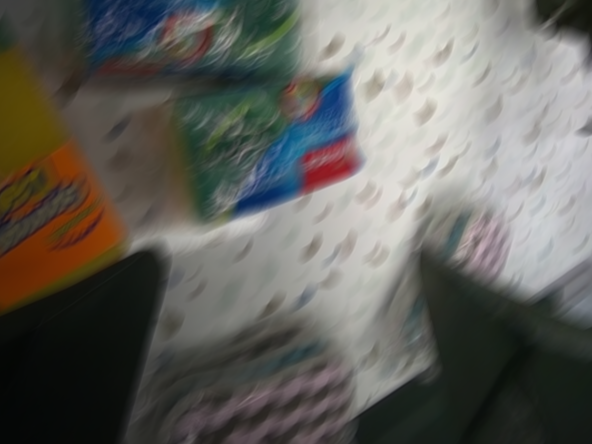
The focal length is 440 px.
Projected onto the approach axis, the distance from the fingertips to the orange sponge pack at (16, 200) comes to 34 mm.
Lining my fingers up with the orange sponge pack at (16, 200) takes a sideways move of 115 mm left.
